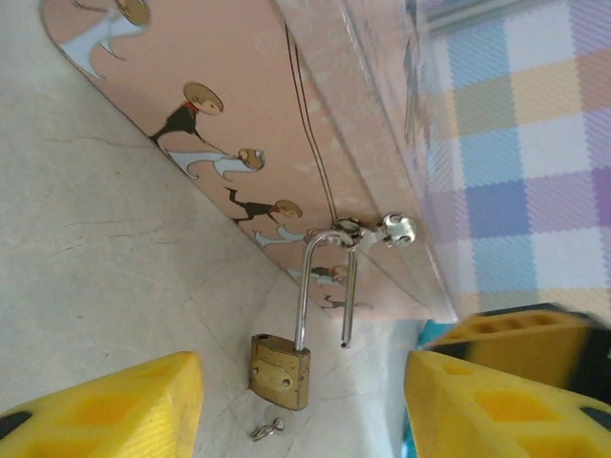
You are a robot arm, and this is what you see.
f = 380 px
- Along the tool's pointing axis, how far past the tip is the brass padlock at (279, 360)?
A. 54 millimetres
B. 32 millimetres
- A
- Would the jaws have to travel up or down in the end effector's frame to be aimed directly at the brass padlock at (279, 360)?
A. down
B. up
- A
